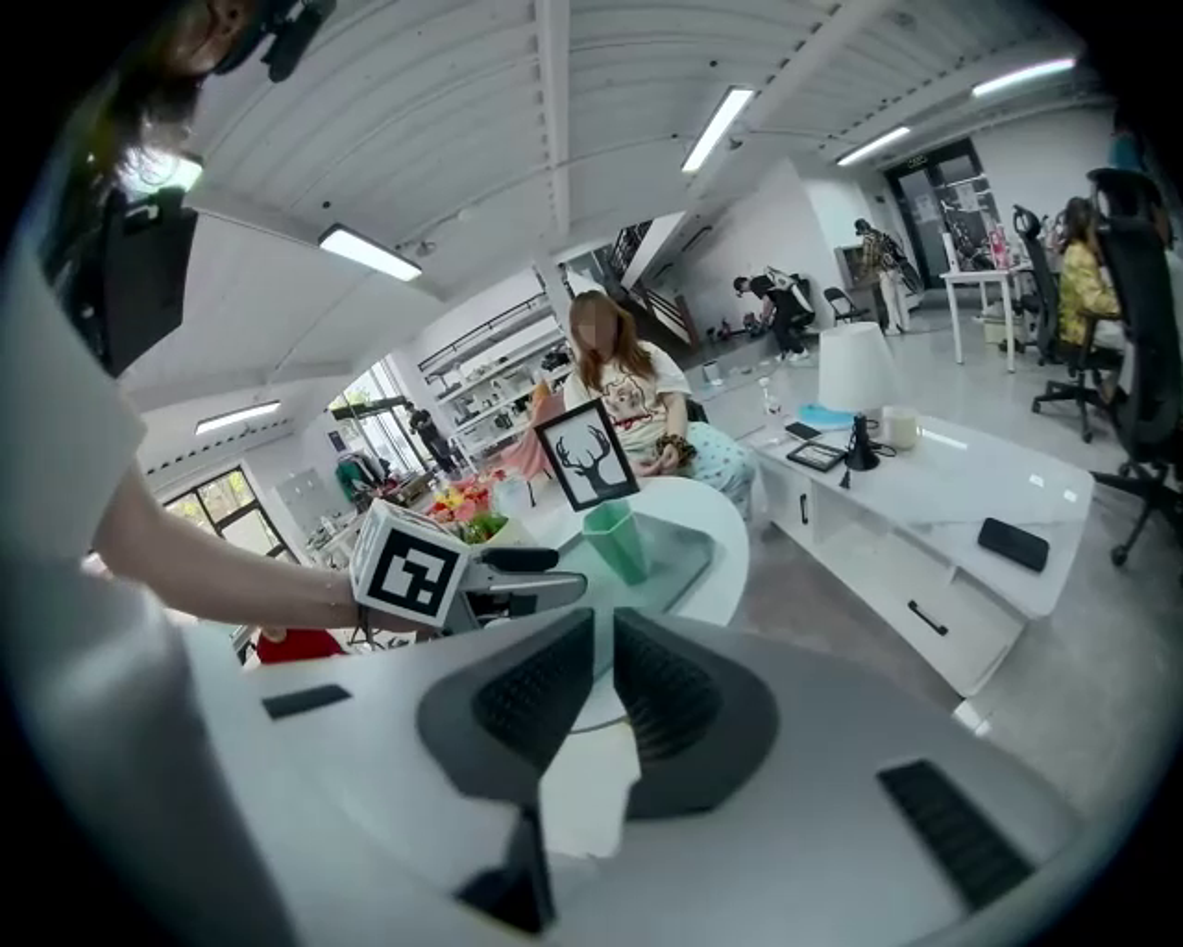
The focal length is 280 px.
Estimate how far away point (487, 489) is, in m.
0.47
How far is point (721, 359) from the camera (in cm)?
400.4
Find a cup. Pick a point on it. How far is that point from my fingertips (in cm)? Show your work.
Where the fingertips would meet: at (581, 604), depth ≈ 10.7 cm
Cup: at (612, 541), depth ≈ 30.4 cm
Forward = object depth - fingertip depth = 30.4 - 10.7 = 19.7 cm
Right of the fingertips ≈ 2.2 cm
Down from the fingertips ≈ 2.3 cm
Straight-line distance = √(forward² + right² + down²) = √(19.7² + 2.2² + 2.3²) = 20.0 cm
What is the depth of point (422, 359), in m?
4.06
